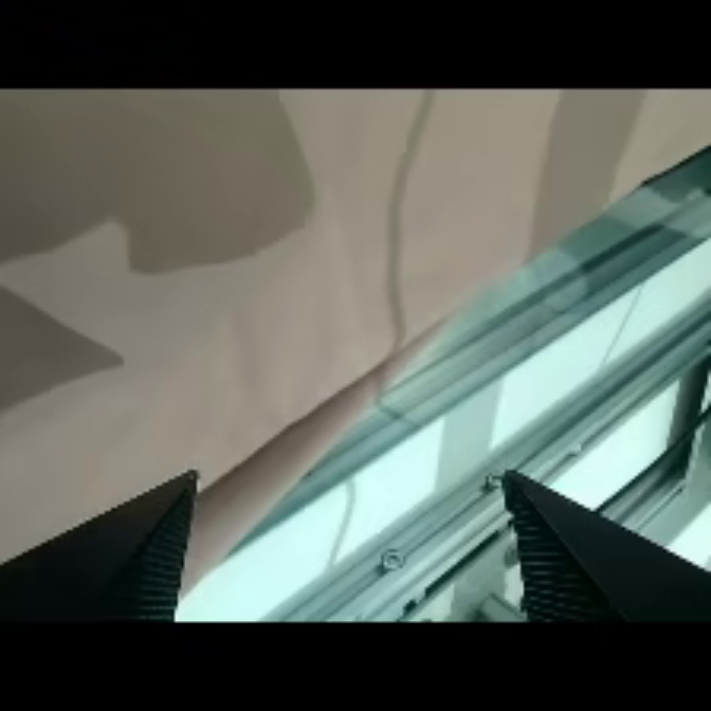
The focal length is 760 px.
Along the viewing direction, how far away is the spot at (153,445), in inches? roughly 9.2 inches
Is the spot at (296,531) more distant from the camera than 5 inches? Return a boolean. true
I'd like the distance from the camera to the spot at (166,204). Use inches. roughly 8.0 inches
